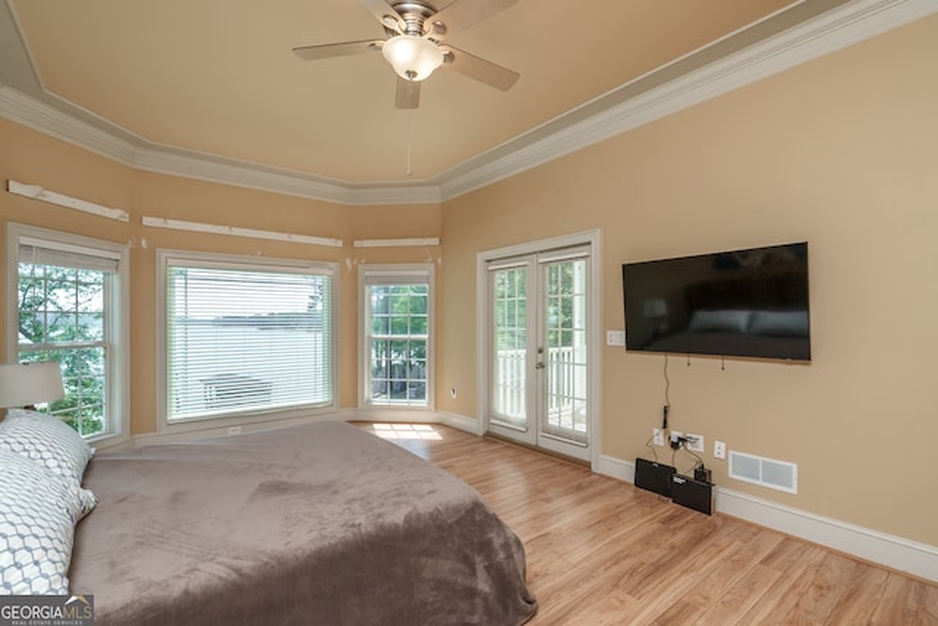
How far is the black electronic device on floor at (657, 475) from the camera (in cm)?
313.7
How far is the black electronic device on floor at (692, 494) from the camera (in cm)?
287.9
